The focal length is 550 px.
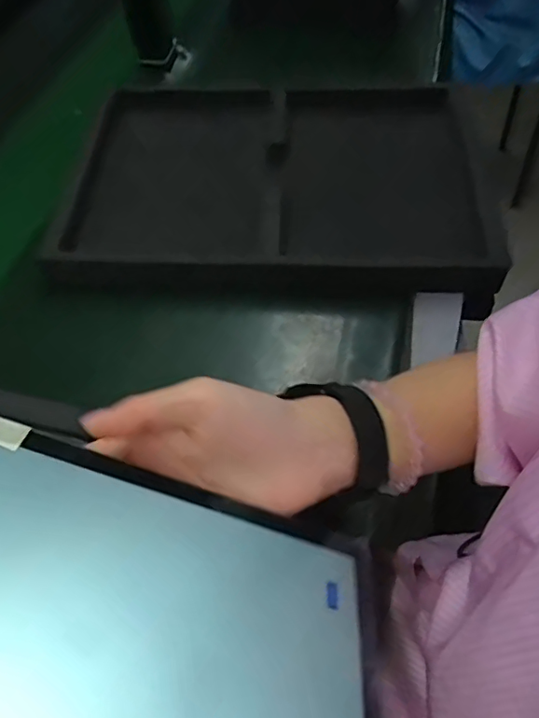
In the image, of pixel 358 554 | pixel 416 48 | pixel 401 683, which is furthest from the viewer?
pixel 416 48

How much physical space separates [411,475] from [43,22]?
38.40 inches

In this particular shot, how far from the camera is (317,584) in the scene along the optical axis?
25.4 centimetres

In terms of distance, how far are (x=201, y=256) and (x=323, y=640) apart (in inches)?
14.03

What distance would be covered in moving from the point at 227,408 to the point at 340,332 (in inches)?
9.70

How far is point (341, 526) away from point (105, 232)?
13.44 inches

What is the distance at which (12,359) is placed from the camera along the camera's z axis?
562mm

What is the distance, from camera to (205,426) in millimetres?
256

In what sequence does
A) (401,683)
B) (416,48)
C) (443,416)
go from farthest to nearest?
(416,48)
(401,683)
(443,416)

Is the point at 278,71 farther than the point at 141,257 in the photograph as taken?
Yes

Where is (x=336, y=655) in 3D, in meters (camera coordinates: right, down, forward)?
(0.029, 0.127, 0.235)

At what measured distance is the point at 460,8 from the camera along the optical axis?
1113 millimetres

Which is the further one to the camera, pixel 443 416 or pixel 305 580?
pixel 443 416

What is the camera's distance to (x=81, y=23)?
901 millimetres

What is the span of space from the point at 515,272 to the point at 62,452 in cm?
138.9

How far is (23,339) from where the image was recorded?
1.834 feet

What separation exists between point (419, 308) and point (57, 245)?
13.57 inches

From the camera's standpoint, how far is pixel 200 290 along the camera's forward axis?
510 mm

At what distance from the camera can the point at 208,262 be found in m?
0.50

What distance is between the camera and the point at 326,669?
230 mm

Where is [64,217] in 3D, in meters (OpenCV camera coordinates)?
(-0.192, -0.132, 0.511)

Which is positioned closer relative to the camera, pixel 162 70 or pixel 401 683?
pixel 401 683

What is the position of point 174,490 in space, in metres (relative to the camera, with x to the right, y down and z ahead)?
(-0.042, 0.059, 0.245)
